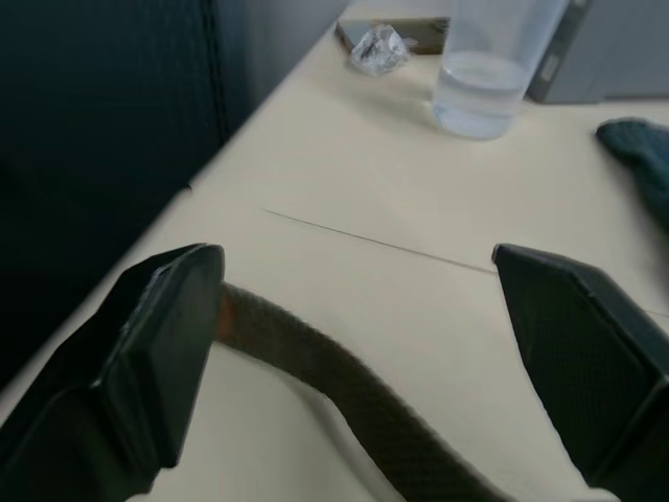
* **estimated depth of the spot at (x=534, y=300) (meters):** 0.08
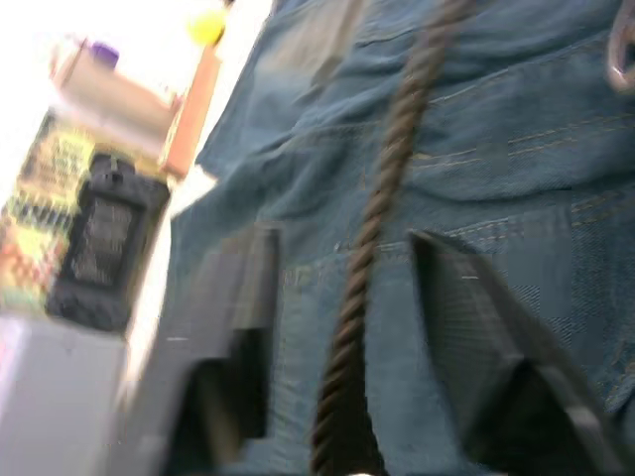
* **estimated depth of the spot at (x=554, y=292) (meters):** 0.14
